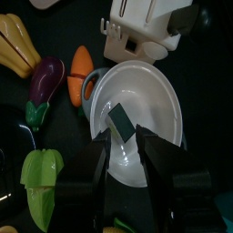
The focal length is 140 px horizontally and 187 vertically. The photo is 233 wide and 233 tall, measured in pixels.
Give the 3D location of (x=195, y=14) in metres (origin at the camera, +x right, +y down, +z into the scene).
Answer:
(0.050, -0.048, 0.091)

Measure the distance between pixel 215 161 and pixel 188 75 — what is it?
123 millimetres

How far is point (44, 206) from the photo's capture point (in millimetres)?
161

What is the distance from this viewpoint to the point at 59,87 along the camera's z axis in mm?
194

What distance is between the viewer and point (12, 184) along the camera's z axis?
17.3cm

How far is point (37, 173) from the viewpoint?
15.8 cm

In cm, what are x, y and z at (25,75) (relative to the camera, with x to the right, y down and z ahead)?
(-12.1, -3.9, 18.6)

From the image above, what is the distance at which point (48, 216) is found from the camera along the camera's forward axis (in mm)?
166

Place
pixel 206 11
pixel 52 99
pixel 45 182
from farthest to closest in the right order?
1. pixel 52 99
2. pixel 45 182
3. pixel 206 11

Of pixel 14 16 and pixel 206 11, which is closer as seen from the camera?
pixel 206 11

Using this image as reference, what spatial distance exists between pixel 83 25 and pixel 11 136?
6.40 inches

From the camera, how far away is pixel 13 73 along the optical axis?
203 millimetres

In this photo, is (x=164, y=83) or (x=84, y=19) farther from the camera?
(x=84, y=19)

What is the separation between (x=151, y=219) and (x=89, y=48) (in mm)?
218

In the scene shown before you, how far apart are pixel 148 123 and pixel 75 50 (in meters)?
0.14

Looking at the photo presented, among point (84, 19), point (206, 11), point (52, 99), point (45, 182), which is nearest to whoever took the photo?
point (206, 11)

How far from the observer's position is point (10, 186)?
17.3cm

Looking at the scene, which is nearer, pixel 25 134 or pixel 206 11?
pixel 206 11

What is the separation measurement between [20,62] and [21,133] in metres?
0.07

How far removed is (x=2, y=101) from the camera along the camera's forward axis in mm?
194

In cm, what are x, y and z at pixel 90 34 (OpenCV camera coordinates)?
(-4.4, -10.1, 23.6)

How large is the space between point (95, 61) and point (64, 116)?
0.08 m

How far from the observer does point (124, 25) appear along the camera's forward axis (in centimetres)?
13.7
